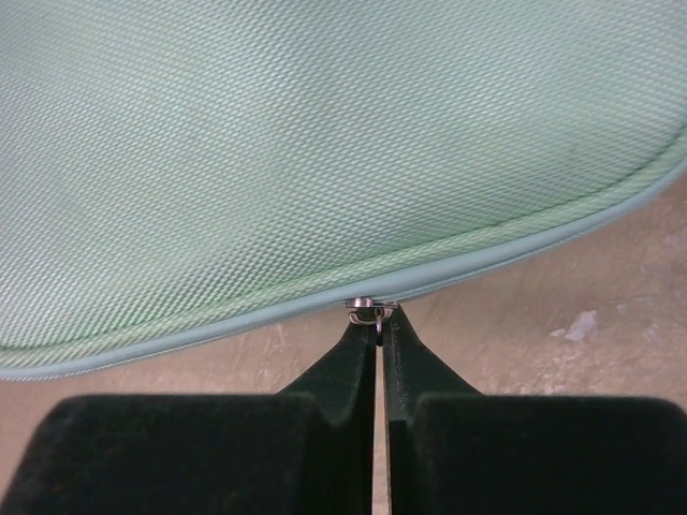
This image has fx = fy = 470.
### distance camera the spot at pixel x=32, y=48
About 13.7 centimeters.

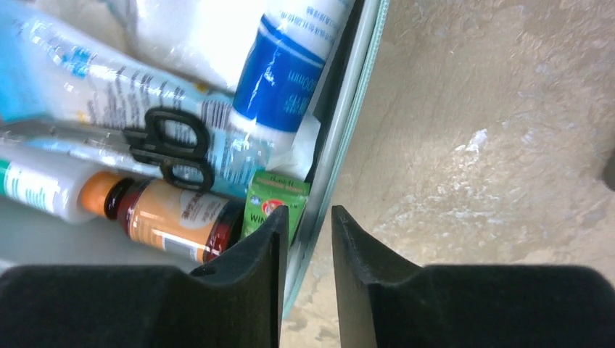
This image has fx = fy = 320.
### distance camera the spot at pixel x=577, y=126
About 18.9 centimeters.

